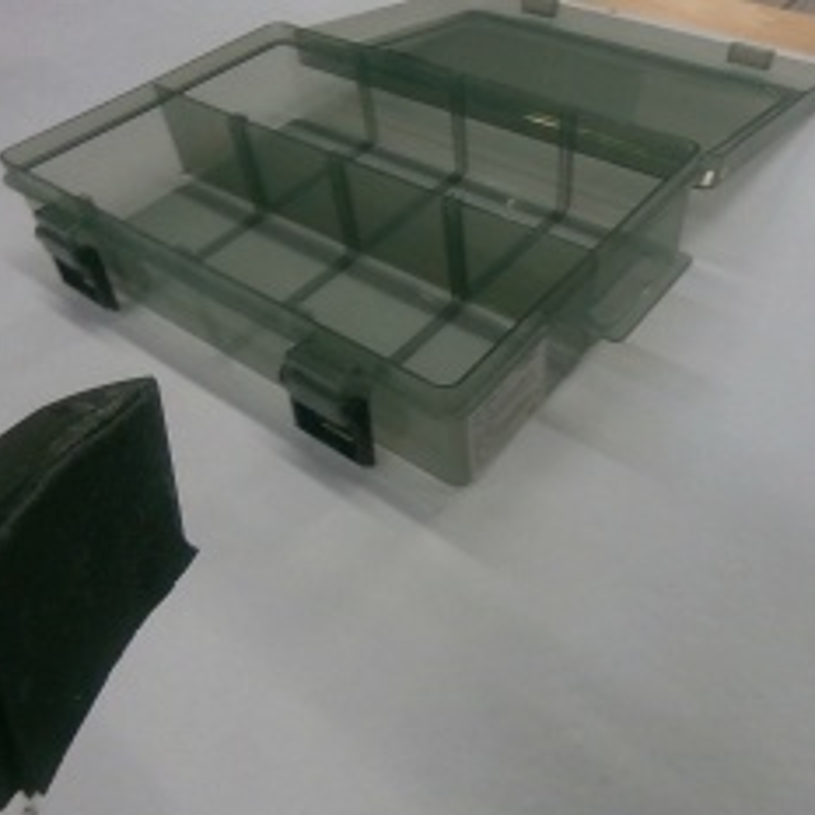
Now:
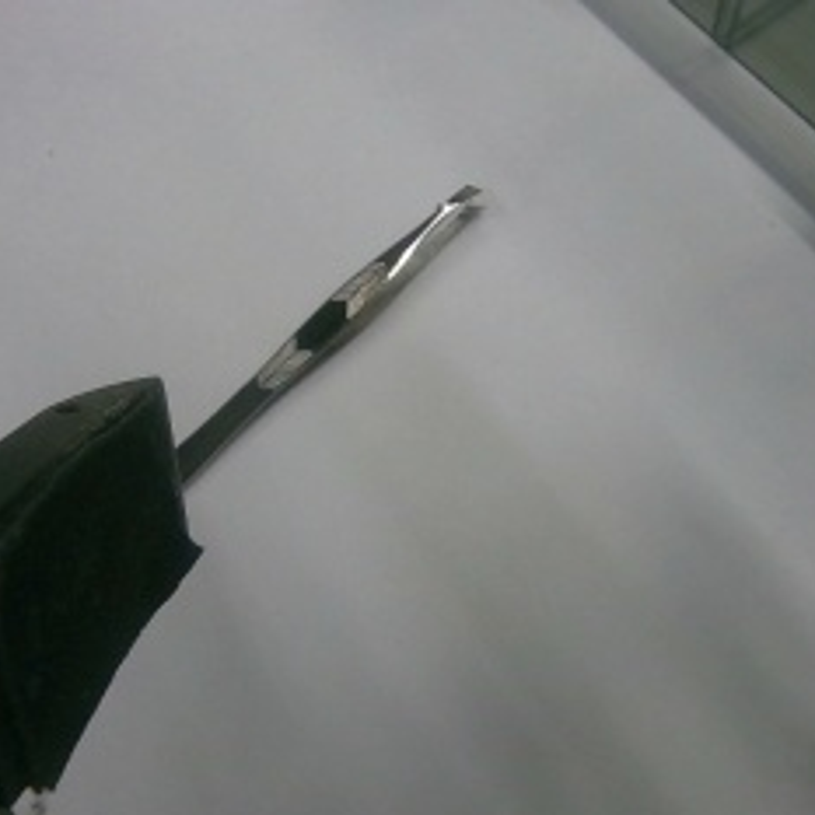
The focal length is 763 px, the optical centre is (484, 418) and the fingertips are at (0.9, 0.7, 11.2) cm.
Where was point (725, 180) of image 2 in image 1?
[223, 428]
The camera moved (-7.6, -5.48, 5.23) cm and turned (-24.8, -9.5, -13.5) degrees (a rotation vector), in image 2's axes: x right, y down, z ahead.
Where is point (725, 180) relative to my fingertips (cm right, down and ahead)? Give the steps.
Same point in image 1: (223, 428)
Lens distortion: small
Without the rotation = (223, 428) rotated by (24.8, 9.5, 13.5) degrees = (384, 34)
Parallax in x = 384 - 725 = -341 px
Pixels from centre = 384 - 484 = -100 px
Depth = (focal length * move right - pixels from centre * move ahead) / parallax = (763 * (-7.6) - (-100) * 5.23) / (-341) = (-5798.8 - (-523)) / (-341) = -5275.8 / (-341) = 15.5 cm
Right of the camera = (x - centre x) * depth / focal length = (725 - 484) * 15.5 / 763 = 4.9 cm
Down from the camera = (y - centre y) * depth / focal length = (180 - 418) * 15.5 / 763 = -4.8 cm
Offset = (right, down, depth) - fingertips = (4.9, -4.8, 15.5) - (0.9, 0.7, 11.2) = (4.0, -5.5, 4.3) cm
Is that point where the fingertips would close? no
